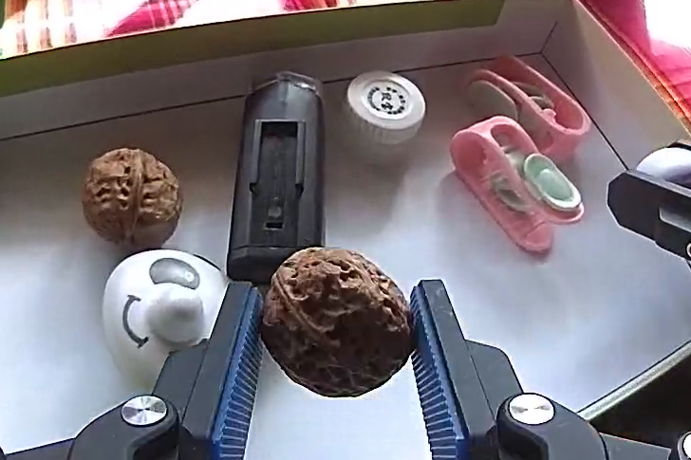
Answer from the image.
Prompt: If something is placed just left of the dark walnut in the picture, is it on the side of the dark walnut that faces the white round gadget?
Response: yes

Prompt: Quick one: tapping the dark walnut to move it farther from the white round gadget. right or left side, as seen in the image?
Response: left

Prompt: Which side edge, left or right, could the open tray at pixel (239, 65) reach only after the longer sideways trip?
Response: right

